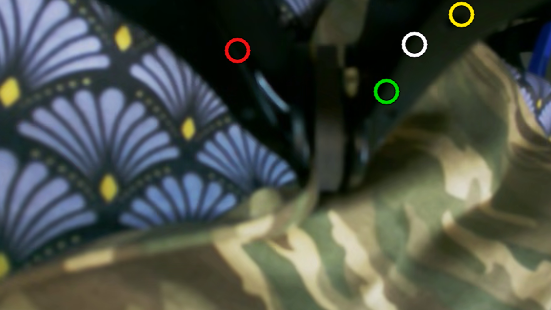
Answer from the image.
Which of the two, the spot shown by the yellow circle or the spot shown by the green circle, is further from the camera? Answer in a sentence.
Out of the spot shown by the yellow circle and the spot shown by the green circle, the one further from the camera is the spot shown by the green circle.
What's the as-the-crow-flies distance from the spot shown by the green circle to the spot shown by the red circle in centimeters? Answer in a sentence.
The Euclidean distance from the spot shown by the green circle to the spot shown by the red circle measures 3.2 cm.
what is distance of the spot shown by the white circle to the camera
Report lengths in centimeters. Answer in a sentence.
The camera is separated from the spot shown by the white circle by 5.9 cm.
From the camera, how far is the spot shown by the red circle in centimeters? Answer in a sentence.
Looking through the camera, the spot shown by the red circle is about 6.6 cm away.
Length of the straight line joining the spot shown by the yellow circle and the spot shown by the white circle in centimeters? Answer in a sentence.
A string stretched from the spot shown by the yellow circle to the spot shown by the white circle would measure 0.9 cm.
